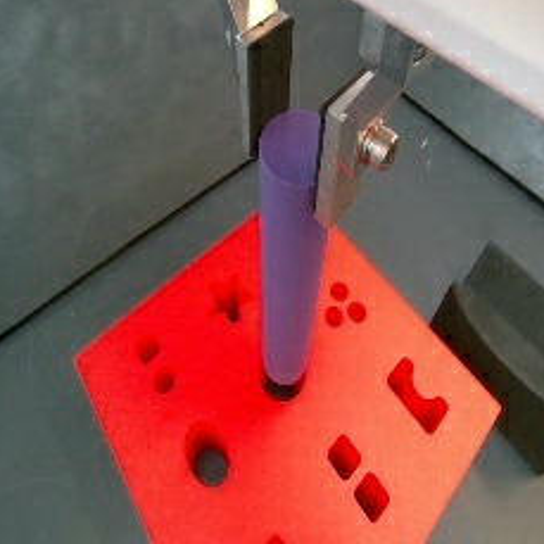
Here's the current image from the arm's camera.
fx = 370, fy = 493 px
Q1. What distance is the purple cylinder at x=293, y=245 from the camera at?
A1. Approximately 15.8 centimetres.

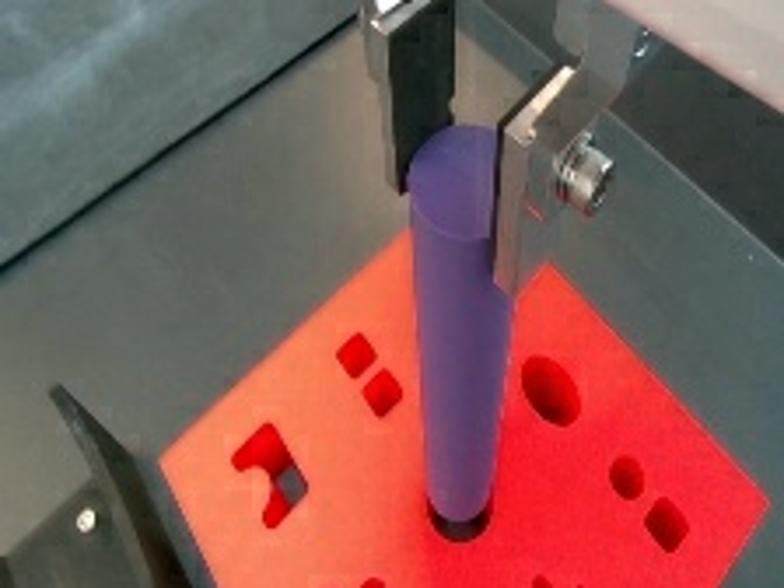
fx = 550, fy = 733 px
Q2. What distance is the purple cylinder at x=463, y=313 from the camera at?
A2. Approximately 15.7 centimetres.

